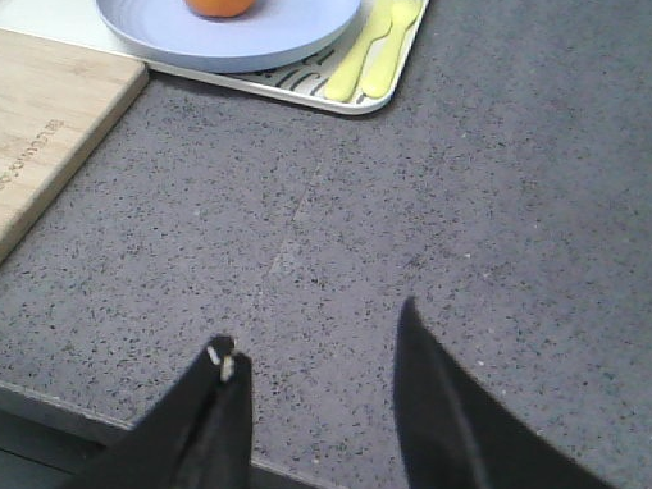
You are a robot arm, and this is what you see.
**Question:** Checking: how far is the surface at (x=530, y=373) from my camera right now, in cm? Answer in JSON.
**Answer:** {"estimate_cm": 34.8}

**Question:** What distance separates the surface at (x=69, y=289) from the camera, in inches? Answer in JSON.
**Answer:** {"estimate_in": 14.7}

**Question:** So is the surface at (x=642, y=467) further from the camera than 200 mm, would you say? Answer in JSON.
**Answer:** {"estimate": true}

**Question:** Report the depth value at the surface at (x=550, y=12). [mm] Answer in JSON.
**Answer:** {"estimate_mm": 579}

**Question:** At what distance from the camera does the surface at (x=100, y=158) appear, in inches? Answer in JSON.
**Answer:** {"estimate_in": 17.5}

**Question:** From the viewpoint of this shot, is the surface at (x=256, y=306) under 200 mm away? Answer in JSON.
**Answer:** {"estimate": false}

